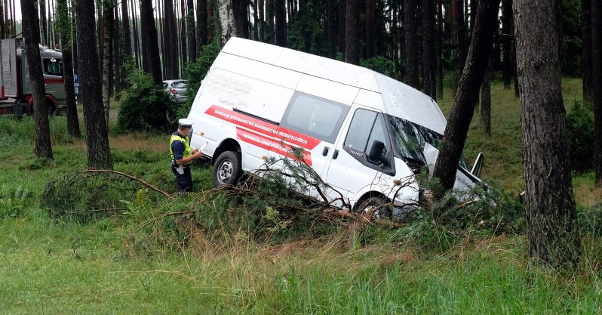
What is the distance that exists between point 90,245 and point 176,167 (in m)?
2.66

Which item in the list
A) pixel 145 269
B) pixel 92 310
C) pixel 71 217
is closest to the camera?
pixel 92 310

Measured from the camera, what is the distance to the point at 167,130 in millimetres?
22973

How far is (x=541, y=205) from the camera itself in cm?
662

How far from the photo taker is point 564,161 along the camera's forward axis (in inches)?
262

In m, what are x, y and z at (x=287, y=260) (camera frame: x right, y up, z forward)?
(-0.14, -1.04, 6.93)

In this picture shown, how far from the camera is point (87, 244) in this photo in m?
8.99

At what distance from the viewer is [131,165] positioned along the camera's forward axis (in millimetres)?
15681

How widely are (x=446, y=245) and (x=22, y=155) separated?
1350cm

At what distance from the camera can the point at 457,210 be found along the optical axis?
814 centimetres

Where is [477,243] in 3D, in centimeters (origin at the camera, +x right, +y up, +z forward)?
(189, -92, 738)

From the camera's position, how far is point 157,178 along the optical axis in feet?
43.2

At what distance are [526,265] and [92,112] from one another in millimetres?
9102

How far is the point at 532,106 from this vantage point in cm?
672

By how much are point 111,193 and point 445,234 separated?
5.33m

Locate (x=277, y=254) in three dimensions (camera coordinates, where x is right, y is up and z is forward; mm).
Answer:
(-256, -1041, 7399)

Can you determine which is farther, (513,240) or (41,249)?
(41,249)

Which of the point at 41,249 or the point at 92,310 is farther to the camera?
the point at 41,249

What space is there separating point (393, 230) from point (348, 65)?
4188mm

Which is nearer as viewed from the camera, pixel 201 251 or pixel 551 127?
pixel 551 127

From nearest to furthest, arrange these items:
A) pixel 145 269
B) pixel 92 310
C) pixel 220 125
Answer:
pixel 92 310 → pixel 145 269 → pixel 220 125

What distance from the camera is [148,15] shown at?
2804 cm

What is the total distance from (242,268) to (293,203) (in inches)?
79.1
